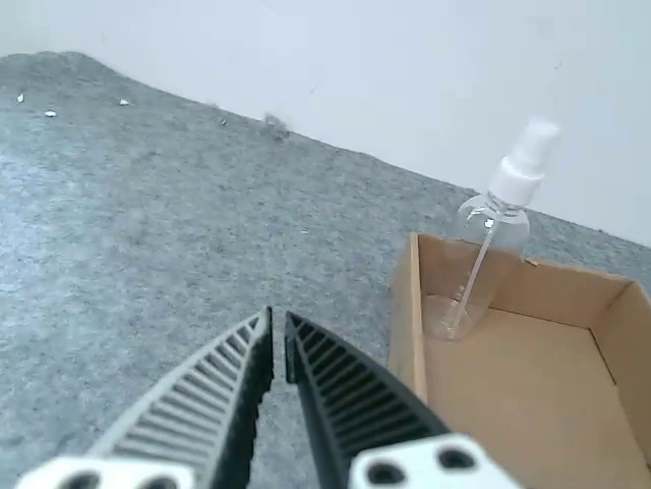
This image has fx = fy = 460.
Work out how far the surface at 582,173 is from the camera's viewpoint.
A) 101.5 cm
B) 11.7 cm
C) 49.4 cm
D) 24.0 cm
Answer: C
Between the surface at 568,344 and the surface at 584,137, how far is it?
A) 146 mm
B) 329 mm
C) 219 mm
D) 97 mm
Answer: C
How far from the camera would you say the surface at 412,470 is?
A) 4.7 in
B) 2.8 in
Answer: B
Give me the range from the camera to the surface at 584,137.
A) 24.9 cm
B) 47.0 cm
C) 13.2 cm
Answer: B
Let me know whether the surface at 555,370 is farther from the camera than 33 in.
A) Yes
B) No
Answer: B
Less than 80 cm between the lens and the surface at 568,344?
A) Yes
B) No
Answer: A
